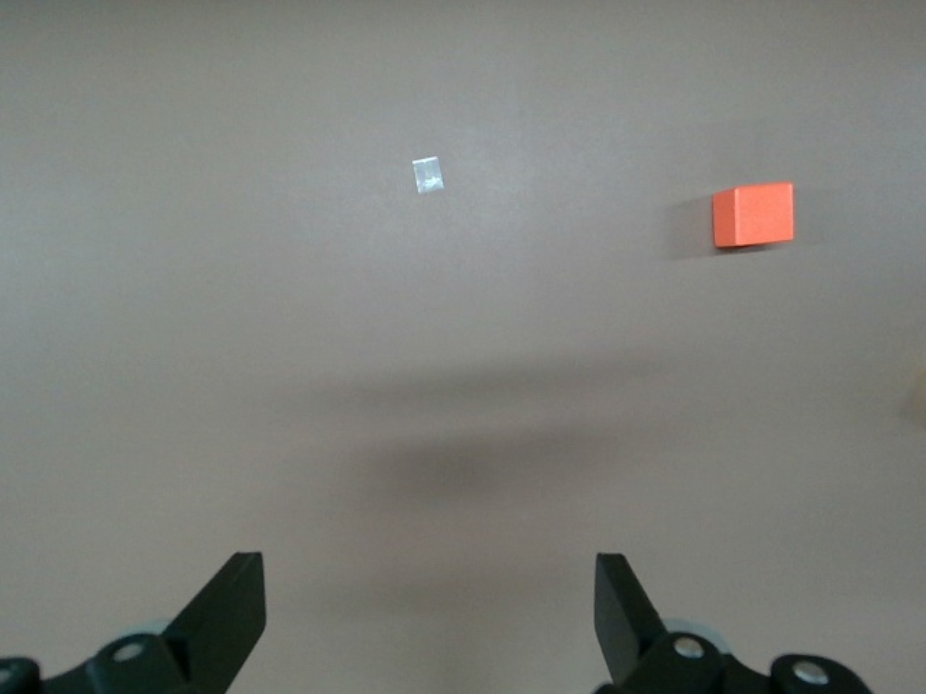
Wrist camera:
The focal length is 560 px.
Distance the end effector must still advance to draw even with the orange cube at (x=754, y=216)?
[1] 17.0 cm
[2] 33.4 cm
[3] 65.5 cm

[2] 33.4 cm

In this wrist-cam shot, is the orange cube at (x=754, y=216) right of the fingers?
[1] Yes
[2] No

[1] Yes

